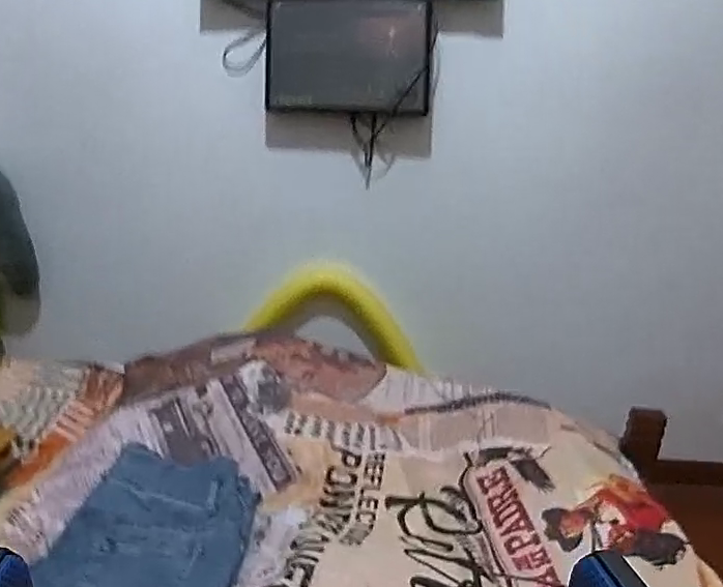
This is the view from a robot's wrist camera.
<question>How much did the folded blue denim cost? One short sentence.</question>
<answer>I can't tell the price from a photo.</answer>
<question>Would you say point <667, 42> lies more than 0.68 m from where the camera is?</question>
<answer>yes</answer>
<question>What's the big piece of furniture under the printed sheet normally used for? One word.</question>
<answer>Sleeping</answer>
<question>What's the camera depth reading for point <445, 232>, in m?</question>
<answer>It's roughly 1.64 m from the lens.</answer>
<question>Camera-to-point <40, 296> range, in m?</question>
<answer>Point <40, 296> sits about 1.76 m away.</answer>
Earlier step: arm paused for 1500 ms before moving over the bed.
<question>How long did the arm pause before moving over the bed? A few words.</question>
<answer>1500 ms</answer>
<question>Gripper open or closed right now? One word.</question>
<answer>Open</answer>
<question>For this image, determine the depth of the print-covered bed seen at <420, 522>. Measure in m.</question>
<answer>Estimated at 0.65 m.</answer>
